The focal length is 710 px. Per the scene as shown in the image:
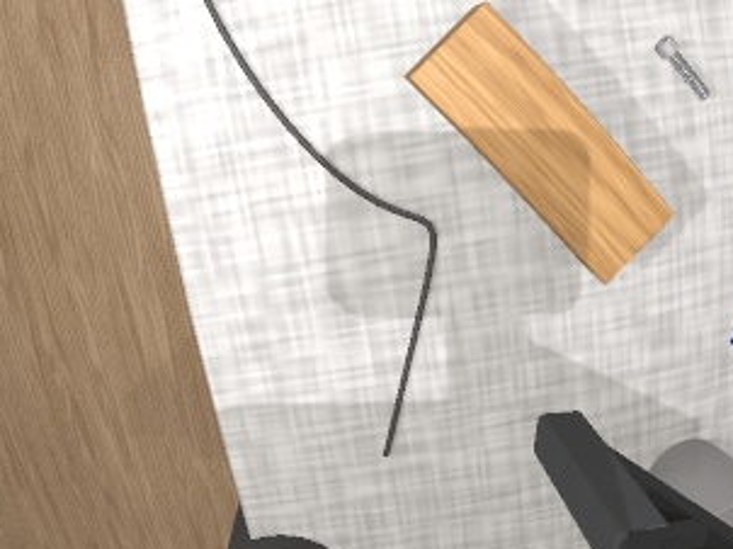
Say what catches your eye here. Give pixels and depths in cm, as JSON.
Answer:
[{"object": "block", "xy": [540, 139], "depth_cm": 33.3}, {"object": "bolt", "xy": [680, 64], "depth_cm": 35.2}]

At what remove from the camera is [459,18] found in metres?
0.352

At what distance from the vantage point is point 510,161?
33.6cm

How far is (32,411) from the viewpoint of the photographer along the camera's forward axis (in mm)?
1175

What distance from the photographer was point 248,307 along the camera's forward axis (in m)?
0.395

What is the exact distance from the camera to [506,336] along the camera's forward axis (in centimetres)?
40.4

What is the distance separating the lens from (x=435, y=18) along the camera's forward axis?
13.84 inches

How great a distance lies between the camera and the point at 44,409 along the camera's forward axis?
1.173 m

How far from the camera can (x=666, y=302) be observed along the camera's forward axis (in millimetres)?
401
